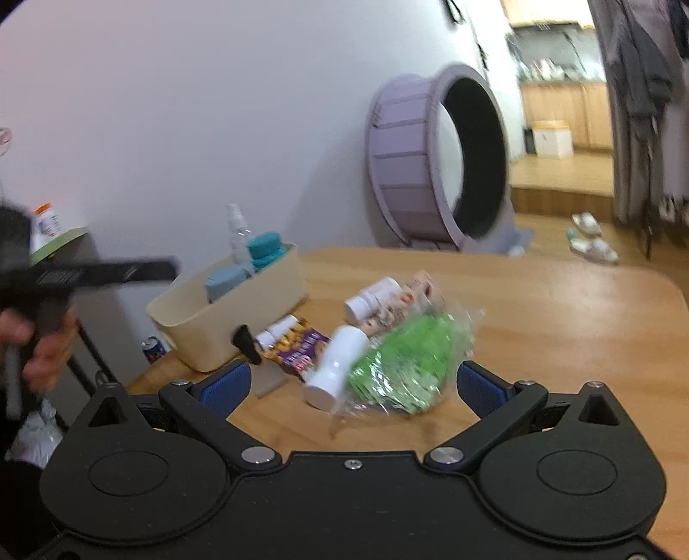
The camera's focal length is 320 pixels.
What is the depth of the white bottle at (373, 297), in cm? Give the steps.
Physical size ~ 6.4 cm
Edges: (346, 316), (397, 283)
Size in pixels = sqrt((397 - 346)**2 + (316 - 283)**2) = 61 px
Distance = focal length * physical size / size in pixels = 320 * 6.4 / 61 = 33.6 cm
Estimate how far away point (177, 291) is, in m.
0.395
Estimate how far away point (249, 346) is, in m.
0.312
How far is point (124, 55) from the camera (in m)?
0.553
